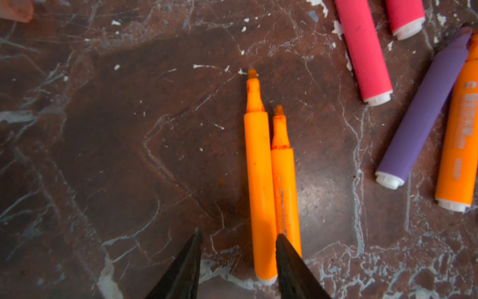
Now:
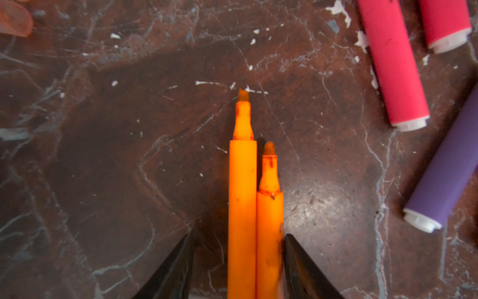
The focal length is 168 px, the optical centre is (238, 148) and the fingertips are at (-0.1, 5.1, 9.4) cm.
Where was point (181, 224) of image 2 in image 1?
[184, 195]
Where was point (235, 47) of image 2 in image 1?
[228, 34]
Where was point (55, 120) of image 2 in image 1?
[59, 102]
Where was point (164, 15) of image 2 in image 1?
[162, 4]
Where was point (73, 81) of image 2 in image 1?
[76, 65]
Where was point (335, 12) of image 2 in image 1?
[314, 3]
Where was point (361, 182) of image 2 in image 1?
[340, 151]
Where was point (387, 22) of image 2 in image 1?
[357, 11]
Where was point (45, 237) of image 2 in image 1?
[54, 213]
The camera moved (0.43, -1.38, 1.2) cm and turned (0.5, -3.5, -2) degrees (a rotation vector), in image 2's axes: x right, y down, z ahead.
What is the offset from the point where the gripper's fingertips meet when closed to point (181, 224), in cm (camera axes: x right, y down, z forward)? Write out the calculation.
Match in image 1: (184, 195)
Lens distortion: small
With the camera's turn undone = (184, 195) rotated by (-0.5, 3.5, 2) degrees = (193, 194)
Disparity in y = 194 - 224 = -30 px
Pixels from centre = 194 - 148 = 46 px
Depth = (focal length · move down - pixels from centre · move ahead) / disparity = (168 · (-1.38) - 46 · 1.2) / (-30) = (-231.84 - 55.2) / (-30) = -287.04 / (-30) = 9.6 cm
Right of the camera ≈ -3.2 cm
Down from the camera ≈ 4.0 cm
Offset = (right, down, depth) - fingertips = (-3.2, 4.0, 9.6) - (-0.1, 5.1, 9.4) = (-3.1, -1.1, 0.2) cm
If I closed now, would that point be between the fingertips? maybe
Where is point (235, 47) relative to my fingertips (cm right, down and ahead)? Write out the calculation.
Match in image 1: (228, 34)
Lens distortion: small, but non-square pixels can throw off triangulation
Depth ≈ 10.0 cm
Right of the camera ≈ -0.2 cm
Down from the camera ≈ -5.7 cm
Offset = (right, down, depth) - fingertips = (-0.2, -5.7, 10.0) - (-0.1, 5.1, 9.4) = (-0.1, -10.8, 0.6) cm
If I closed now, would that point be between the fingertips? no
